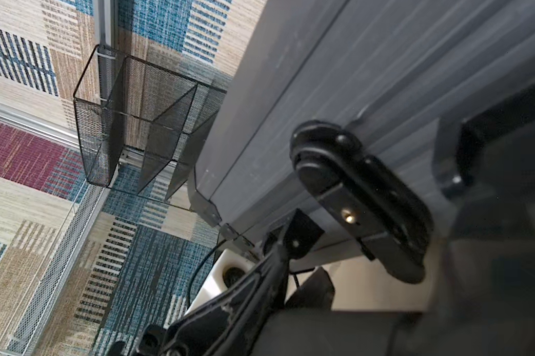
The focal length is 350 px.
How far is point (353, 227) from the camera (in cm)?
11.8
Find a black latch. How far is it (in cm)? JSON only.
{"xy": [348, 179], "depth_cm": 10.6}
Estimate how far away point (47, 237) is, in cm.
85.2
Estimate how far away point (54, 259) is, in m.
0.824
